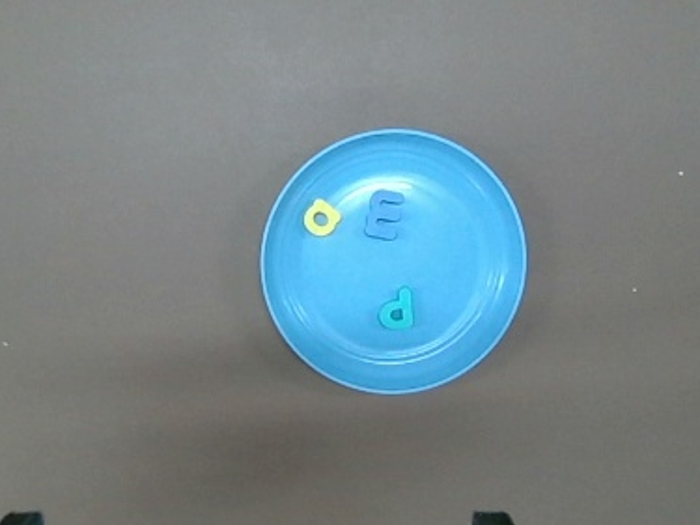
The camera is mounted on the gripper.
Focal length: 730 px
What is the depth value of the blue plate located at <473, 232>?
About 557 millimetres from the camera.

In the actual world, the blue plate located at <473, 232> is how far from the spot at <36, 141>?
The distance is about 339 millimetres.

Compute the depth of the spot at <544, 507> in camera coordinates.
Depth: 593 millimetres.

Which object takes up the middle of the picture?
a blue plate

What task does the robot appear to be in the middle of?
picking or placing small letters

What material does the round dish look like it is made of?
plastic

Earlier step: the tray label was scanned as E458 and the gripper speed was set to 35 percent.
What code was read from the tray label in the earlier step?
E458

